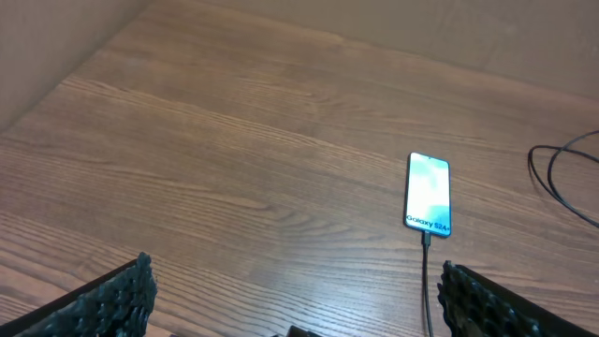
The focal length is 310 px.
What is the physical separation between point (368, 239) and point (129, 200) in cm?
36.9

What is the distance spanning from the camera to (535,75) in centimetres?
76.4

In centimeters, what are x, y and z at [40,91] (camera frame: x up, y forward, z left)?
(14.5, 55.8, 48.3)

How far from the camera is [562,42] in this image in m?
0.695

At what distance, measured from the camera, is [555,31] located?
68.1cm

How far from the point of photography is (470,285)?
0.265ft

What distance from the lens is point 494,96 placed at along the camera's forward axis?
28.37 inches

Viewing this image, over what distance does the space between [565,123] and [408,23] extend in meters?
0.431

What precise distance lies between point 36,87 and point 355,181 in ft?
1.977

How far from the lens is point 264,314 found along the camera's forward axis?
15.46 inches

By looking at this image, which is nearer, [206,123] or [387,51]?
[206,123]

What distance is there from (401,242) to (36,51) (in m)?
0.709

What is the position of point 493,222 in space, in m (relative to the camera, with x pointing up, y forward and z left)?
(-0.090, 0.514, -0.330)

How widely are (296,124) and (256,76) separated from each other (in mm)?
159

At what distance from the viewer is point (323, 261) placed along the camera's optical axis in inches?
17.40

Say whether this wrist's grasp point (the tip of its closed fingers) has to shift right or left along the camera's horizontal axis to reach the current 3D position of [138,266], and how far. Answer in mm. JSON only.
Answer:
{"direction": "left", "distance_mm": 46}

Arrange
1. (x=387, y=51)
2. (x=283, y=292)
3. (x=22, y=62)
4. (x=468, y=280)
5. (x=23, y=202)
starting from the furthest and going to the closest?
(x=387, y=51) → (x=22, y=62) → (x=23, y=202) → (x=283, y=292) → (x=468, y=280)

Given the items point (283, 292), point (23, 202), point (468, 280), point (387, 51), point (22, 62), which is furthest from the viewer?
point (387, 51)

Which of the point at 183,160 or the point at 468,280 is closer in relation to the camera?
the point at 468,280

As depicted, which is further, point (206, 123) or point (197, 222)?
point (206, 123)

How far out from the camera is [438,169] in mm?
556

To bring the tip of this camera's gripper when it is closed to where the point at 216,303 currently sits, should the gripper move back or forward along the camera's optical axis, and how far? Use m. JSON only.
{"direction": "forward", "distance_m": 0.297}

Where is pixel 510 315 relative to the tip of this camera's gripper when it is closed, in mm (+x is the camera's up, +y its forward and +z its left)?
(2, -29, -47)

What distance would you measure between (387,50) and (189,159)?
569 millimetres

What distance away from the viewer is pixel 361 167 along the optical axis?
1.804ft

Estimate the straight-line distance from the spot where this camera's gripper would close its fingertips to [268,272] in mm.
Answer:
349

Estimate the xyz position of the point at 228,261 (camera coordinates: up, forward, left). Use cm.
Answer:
(-12.9, 42.5, 10.0)
